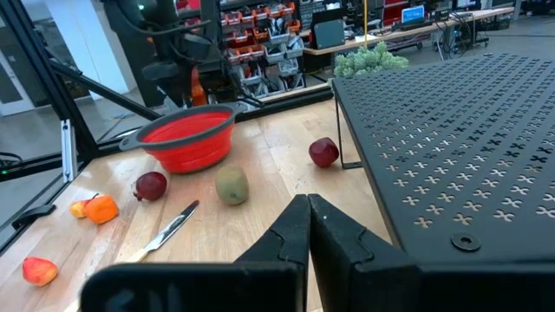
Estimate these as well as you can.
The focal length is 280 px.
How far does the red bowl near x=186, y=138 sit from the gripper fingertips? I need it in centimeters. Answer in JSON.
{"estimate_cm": 38.6}

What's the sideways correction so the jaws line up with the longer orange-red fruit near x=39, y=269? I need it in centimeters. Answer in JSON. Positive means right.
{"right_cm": -29.0}

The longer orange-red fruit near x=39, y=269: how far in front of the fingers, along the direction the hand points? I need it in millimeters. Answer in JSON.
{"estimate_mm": 160}

